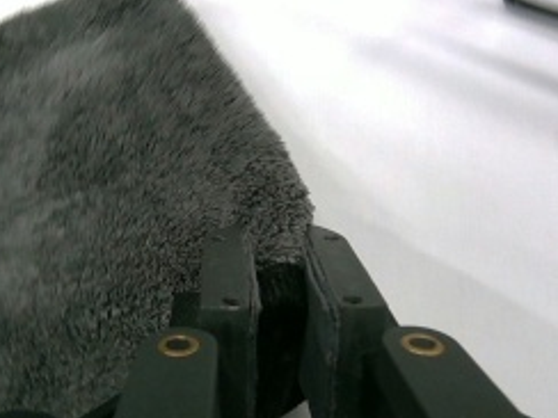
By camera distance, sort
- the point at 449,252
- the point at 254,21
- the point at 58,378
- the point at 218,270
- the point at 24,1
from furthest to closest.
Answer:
the point at 24,1, the point at 254,21, the point at 449,252, the point at 58,378, the point at 218,270

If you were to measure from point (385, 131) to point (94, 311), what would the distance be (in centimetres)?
10.2

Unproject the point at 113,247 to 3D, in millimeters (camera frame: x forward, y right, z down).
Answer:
(133, -46, 11)

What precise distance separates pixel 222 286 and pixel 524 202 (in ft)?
0.33

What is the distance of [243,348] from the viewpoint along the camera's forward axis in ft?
0.24

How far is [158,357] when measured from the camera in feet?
0.21

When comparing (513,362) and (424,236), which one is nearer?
(513,362)

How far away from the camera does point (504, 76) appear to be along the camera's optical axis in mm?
167

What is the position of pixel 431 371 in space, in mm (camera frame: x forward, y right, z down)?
(63, 19, 20)

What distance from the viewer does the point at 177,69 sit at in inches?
6.89

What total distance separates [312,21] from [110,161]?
0.296 feet

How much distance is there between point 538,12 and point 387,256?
107 mm

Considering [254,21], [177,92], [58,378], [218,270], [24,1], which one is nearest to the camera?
[218,270]

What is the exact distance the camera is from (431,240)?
140 mm

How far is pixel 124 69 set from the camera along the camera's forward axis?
0.18 meters

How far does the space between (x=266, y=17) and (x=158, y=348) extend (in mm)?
156

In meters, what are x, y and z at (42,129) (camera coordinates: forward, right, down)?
(0.170, -0.084, -0.029)

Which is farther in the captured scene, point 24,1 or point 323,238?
point 24,1

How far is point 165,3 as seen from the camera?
0.634 ft

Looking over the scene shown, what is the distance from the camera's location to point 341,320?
0.07 metres

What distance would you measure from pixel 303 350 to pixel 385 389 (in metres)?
0.03

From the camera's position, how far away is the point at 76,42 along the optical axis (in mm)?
190

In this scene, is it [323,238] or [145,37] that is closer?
[323,238]
